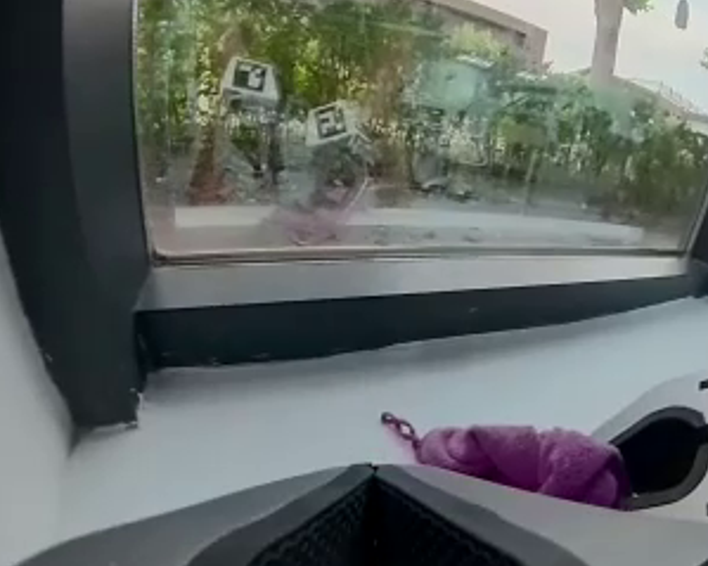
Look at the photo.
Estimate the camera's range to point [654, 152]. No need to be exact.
43 cm
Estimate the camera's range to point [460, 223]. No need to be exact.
38 cm
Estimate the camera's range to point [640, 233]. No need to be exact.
49 cm
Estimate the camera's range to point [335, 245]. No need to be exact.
35 cm
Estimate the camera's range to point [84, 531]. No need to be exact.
14 cm
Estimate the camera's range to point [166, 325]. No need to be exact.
23 cm
